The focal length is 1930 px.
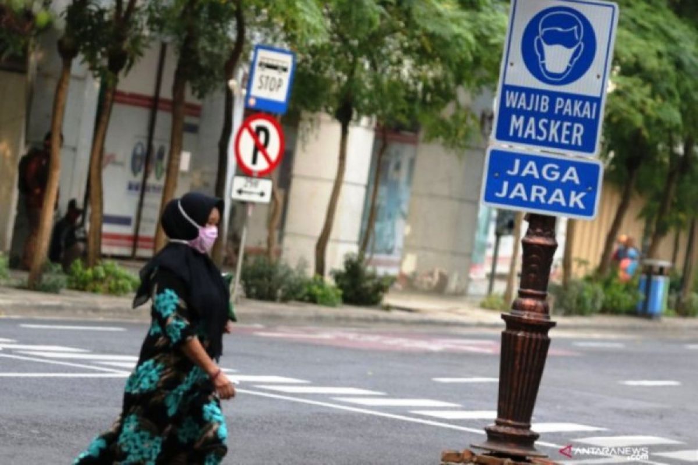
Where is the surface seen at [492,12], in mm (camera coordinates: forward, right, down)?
(29984, 2223, -3414)

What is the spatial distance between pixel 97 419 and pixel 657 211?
31234mm

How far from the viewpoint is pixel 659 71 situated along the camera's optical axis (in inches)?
1298

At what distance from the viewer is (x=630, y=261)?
147 ft

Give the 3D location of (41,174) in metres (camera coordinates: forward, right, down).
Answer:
(28.47, -4.53, -0.86)

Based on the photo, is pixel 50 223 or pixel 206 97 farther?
pixel 206 97

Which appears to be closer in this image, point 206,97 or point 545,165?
point 545,165

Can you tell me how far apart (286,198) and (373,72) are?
8089mm

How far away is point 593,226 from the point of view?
176ft

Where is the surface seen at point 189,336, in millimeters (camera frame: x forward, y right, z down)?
(8766, -724, 473)

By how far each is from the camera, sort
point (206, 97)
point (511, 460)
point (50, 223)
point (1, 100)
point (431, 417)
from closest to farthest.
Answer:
point (511, 460) < point (431, 417) < point (50, 223) < point (1, 100) < point (206, 97)

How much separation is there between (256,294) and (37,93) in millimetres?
4575

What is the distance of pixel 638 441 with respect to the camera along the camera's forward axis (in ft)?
54.4

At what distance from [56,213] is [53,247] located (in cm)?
85

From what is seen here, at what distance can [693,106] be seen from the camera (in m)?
34.0

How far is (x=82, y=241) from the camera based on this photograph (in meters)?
28.7

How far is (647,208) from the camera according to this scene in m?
44.8

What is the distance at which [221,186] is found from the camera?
27.9 meters

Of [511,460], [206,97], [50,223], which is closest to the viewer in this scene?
[511,460]

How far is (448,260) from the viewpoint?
1628 inches

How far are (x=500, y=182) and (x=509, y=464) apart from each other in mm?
1679

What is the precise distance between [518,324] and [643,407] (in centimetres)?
974

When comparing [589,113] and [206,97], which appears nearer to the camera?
[589,113]
